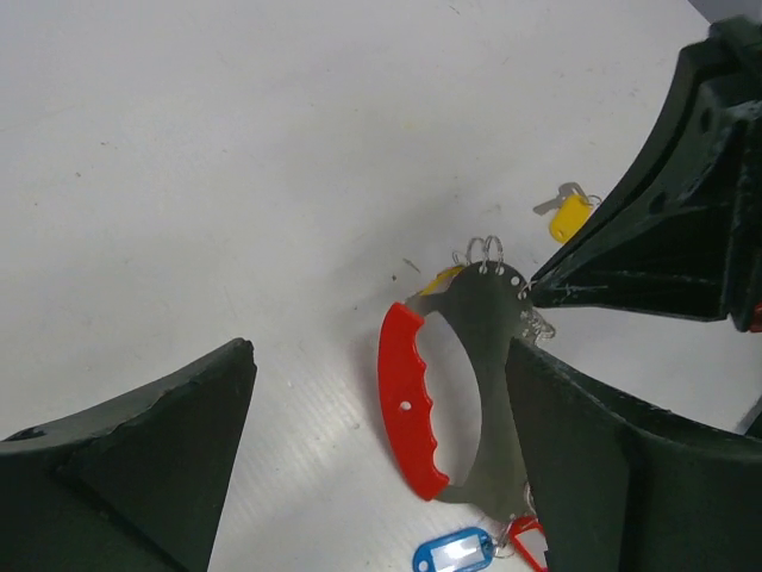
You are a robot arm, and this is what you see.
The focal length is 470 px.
What's the distance to the blue tag at (467,551) from the camera position?
~26.8 cm
How far from the tips of my gripper is the red tag at (528,535)?
~20.2 cm
Would moving the gripper 10 cm in its pointing direction leave it still before the yellow tag at (573,215)?
Yes
Is the yellow tag at (573,215) left or right of the robot hand?
Right
how far left-right is the blue tag at (467,551) relative to the hand
Right 5.0 cm
